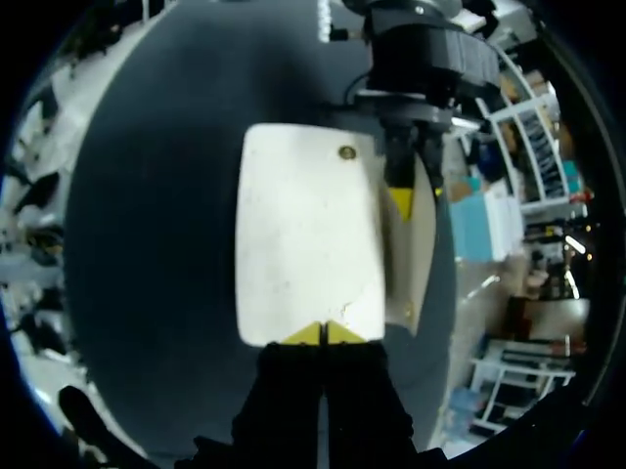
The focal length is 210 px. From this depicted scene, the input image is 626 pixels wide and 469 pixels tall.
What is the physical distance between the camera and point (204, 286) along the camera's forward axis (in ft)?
0.614

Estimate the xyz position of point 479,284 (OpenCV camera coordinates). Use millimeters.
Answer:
(2218, 586, 2296)

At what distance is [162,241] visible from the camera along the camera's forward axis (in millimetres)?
169

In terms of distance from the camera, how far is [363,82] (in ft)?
1.089

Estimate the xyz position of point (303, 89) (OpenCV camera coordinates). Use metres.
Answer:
(-0.030, -0.244, 0.263)

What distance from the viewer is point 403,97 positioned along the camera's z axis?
0.111 meters

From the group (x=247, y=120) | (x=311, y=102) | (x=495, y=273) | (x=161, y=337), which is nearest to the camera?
(x=161, y=337)

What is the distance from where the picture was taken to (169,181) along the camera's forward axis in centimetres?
17.4

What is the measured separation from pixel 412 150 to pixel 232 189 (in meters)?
0.184

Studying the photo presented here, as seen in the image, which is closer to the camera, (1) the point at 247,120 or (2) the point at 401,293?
(2) the point at 401,293

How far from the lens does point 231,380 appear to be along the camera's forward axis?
18.5cm

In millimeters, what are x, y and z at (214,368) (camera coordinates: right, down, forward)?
(-121, 140, 179)

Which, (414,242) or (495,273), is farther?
(495,273)

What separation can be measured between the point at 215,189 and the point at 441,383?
0.635 m

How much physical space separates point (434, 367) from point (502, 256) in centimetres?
135.0

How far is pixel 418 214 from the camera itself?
159 mm

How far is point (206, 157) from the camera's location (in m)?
0.195

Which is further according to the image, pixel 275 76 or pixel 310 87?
pixel 310 87

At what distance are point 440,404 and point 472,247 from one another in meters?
1.395

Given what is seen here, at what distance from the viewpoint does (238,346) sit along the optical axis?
0.196 metres

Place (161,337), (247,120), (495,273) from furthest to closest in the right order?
(495,273) > (247,120) > (161,337)

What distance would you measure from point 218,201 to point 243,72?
0.698 ft

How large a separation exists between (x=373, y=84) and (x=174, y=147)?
8.49 inches
